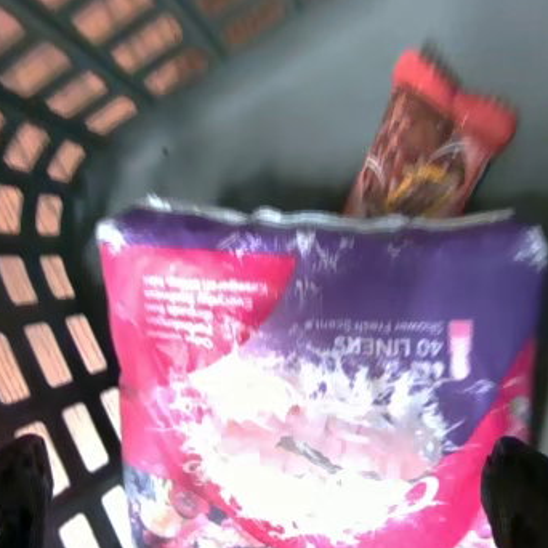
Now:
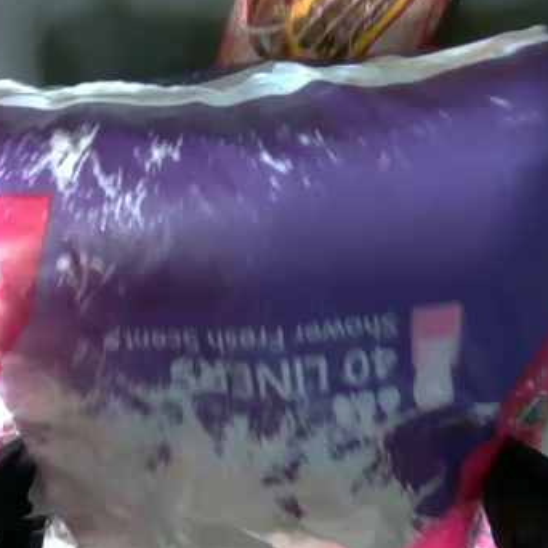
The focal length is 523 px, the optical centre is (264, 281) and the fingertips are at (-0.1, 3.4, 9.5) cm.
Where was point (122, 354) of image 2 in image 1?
[312, 331]
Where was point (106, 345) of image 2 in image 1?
[306, 326]
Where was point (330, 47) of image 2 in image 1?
[410, 212]
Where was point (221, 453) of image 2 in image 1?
[352, 387]
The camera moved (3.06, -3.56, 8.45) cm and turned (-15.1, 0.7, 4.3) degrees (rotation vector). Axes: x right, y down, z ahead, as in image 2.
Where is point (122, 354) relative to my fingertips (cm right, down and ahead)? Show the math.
Match in image 1: (312, 331)
Lens distortion: small
With the camera's turn undone = (312, 331) rotated by (15.1, -0.7, -4.3) degrees = (304, 189)
Parallax in x = 304 − 122 = 182 px
Pixels from centre = 304 − 264 = 40 px
Depth = (focal length × move right − pixels from centre × move ahead) ÷ parallax = (523 × 3.06 − 40 × 8.45) ÷ 182 = (1600.38 − 338) ÷ 182 = 1262.38 ÷ 182 = 6.9 cm
Right of the camera = (x − centre x) × depth ÷ focal length = (122 − 264) × 6.9 ÷ 523 = -1.9 cm
Down from the camera = (y − centre y) × depth ÷ focal length = (354 − 281) × 6.9 ÷ 523 = 1.0 cm
Offset = (right, down, depth) − fingertips = (-1.9, 1.0, 6.9) − (-0.1, 3.4, 9.5) = (-1.8, -2.4, -2.6) cm
If I closed now, would that point be between the fingertips? no
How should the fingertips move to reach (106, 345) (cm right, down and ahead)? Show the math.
Match in image 1: (306, 326)
Lens distortion: small
With the camera's turn undone = (306, 326) rotated by (15.1, -0.7, -4.3) degrees = (298, 184)
Parallax in x = 298 − 106 = 192 px
Pixels from centre = 298 − 264 = 34 px
Depth = (focal length × move right − pixels from centre × move ahead) ÷ parallax = (523 × 3.06 − 34 × 8.45) ÷ 192 = (1600.38 − 287.3) ÷ 192 = 1313.08 ÷ 192 = 6.8 cm
Right of the camera = (x − centre x) × depth ÷ focal length = (106 − 264) × 6.8 ÷ 523 = -2.1 cm
Down from the camera = (y − centre y) × depth ÷ focal length = (345 − 281) × 6.8 ÷ 523 = 0.8 cm
Offset = (right, down, depth) − fingertips = (-2.1, 0.8, 6.8) − (-0.1, 3.4, 9.5) = (-2.0, -2.6, -2.7) cm
If I closed now, would that point be between the fingertips? no
